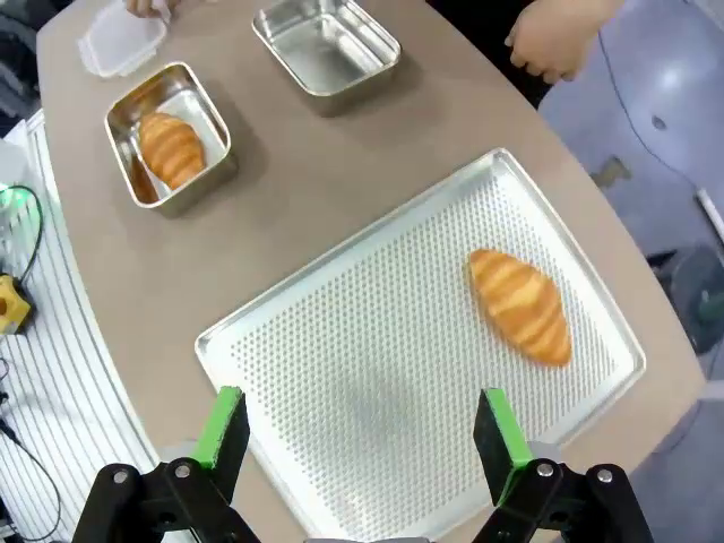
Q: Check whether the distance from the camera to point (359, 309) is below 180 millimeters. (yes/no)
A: No
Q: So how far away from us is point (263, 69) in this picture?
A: The depth is 479 millimeters.
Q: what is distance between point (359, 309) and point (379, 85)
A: Close to 263 millimeters.
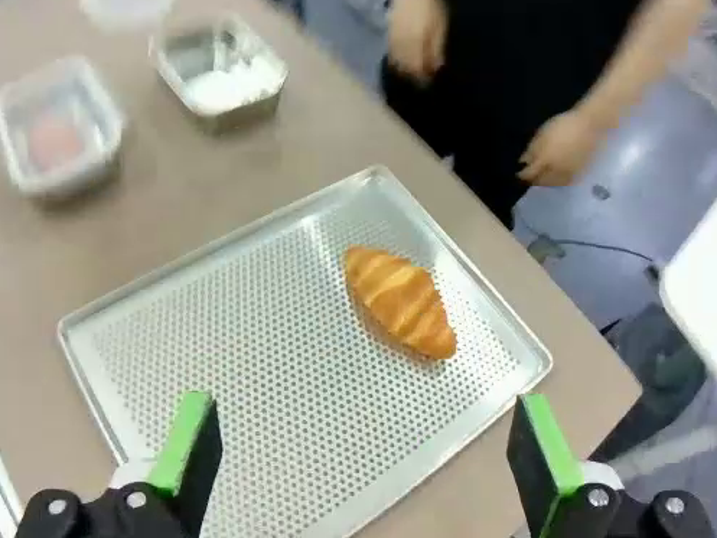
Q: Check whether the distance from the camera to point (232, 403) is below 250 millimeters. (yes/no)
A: No
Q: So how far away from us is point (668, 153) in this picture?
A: The depth is 2220 millimeters.
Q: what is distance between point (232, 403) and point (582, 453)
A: Close to 351 millimeters.
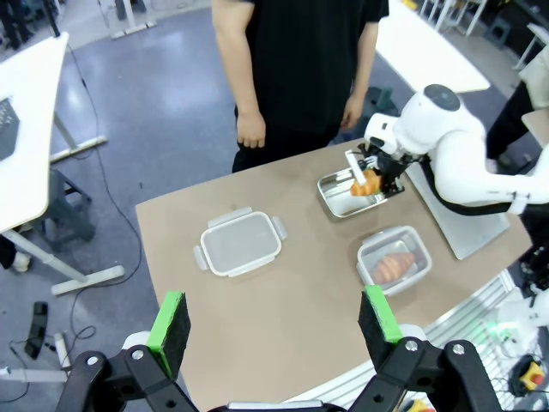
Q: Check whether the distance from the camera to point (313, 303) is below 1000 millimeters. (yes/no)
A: Yes
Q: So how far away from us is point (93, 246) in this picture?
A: The depth is 1639 millimeters.
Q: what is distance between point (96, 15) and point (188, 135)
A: Close to 2646 millimeters.
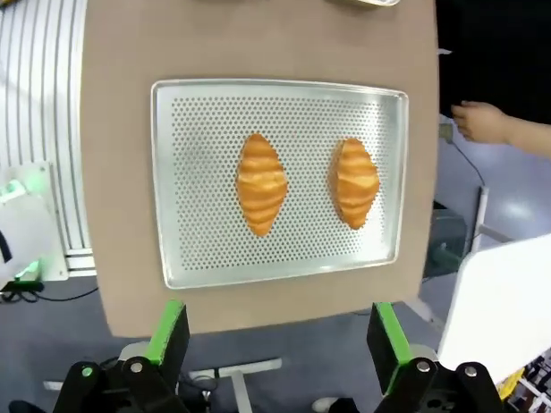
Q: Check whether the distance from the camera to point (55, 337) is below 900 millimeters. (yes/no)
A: No
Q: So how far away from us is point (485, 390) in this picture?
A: The depth is 69 millimeters.
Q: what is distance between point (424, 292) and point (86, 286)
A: Close to 1850 millimeters.
